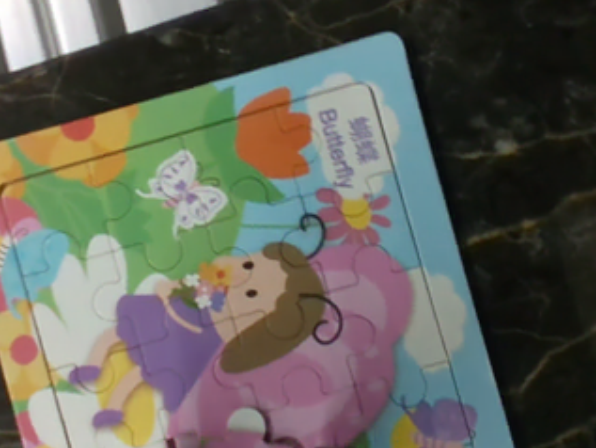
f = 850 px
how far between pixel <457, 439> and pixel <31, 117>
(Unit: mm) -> 169 millimeters
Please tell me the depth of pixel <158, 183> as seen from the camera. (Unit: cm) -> 26.6 centimeters
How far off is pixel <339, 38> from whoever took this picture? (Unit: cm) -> 27.0 centimeters
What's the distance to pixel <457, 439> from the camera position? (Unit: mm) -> 267 millimeters
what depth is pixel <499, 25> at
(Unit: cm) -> 27.0 centimeters
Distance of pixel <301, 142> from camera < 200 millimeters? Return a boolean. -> false
